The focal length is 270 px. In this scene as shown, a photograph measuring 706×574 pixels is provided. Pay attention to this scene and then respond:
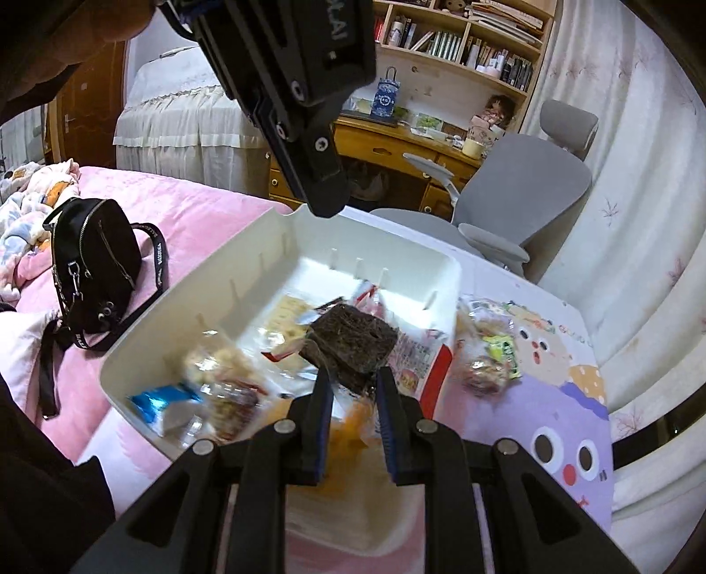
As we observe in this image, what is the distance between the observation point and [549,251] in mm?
614

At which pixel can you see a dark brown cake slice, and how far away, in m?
(351, 342), 0.126 m

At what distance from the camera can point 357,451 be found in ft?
0.534

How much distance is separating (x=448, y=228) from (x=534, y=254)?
38.8cm

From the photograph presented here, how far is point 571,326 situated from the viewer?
0.430 m

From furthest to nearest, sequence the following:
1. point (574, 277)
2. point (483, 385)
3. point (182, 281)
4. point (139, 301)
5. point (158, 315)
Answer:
point (574, 277), point (139, 301), point (483, 385), point (182, 281), point (158, 315)

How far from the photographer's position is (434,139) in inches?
45.12

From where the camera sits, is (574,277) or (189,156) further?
(189,156)

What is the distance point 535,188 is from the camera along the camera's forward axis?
0.640 meters

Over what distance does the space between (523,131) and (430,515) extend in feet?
4.796

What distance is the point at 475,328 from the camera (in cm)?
33.8

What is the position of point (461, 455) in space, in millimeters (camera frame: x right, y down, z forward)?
(30, 43, 63)

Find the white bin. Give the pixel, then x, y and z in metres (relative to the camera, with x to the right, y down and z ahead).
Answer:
(146, 327), at (-0.178, 0.020, 0.179)

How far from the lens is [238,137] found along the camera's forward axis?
3.589ft

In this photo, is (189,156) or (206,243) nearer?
(206,243)

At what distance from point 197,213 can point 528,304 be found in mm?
847

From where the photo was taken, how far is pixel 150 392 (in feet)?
0.567

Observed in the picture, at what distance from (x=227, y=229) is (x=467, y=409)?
0.642 m

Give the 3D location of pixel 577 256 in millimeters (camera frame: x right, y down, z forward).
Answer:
(543, -115, 487)
